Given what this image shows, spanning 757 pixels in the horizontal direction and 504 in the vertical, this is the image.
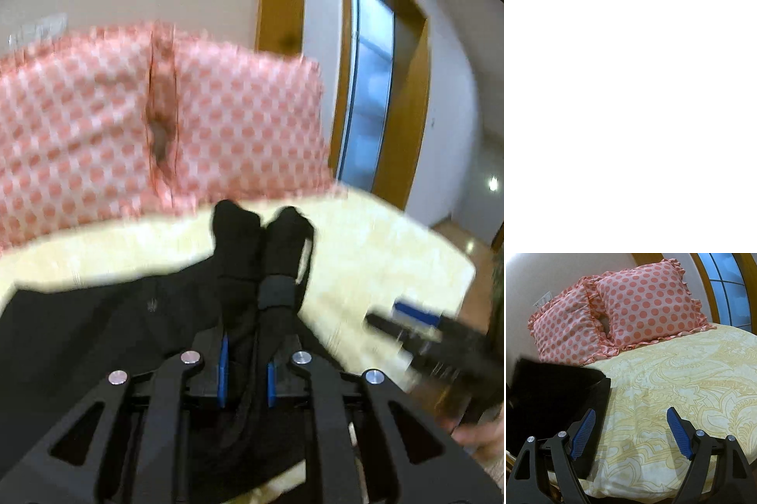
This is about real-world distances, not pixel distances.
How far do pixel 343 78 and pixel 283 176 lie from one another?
56.3 cm

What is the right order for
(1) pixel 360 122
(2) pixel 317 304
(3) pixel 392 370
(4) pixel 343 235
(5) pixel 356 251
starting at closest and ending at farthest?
(3) pixel 392 370 < (2) pixel 317 304 < (5) pixel 356 251 < (4) pixel 343 235 < (1) pixel 360 122

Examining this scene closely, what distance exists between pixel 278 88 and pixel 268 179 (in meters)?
0.222

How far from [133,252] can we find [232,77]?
398 millimetres

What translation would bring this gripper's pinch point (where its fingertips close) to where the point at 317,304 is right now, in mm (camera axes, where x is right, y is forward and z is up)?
(78, 132, -24)

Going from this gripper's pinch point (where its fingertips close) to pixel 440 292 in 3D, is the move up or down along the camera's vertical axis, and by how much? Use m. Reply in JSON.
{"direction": "down", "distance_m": 0.029}

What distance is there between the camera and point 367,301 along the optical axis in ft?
0.896

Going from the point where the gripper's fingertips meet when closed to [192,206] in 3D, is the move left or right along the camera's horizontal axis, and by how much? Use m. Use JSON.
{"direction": "left", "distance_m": 0.113}

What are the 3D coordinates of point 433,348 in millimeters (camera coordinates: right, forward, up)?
(123, 117, -65)

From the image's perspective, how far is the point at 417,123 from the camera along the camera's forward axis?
117.6 centimetres

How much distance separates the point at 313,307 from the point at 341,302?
39mm

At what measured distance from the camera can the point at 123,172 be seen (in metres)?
0.385

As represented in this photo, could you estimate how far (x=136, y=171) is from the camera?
405 mm

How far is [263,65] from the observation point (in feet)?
1.412

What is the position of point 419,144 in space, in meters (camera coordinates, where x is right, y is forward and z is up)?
(1.163, 1.226, 0.745)

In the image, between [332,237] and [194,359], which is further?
[332,237]

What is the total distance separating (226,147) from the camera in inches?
17.67

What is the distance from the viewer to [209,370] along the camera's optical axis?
0.069m

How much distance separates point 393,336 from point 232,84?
1.661ft

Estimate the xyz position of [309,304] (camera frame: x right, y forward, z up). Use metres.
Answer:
(0.065, 0.262, -0.060)

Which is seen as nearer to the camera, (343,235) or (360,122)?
(343,235)

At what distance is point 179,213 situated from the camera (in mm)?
424

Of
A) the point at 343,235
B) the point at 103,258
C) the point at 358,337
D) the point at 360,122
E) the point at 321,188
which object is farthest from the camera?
the point at 360,122

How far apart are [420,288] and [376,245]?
12.7 centimetres

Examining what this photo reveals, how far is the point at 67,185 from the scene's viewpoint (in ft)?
1.069

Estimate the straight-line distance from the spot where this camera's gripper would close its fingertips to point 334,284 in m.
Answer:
0.199

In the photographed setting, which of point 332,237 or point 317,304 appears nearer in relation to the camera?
point 317,304
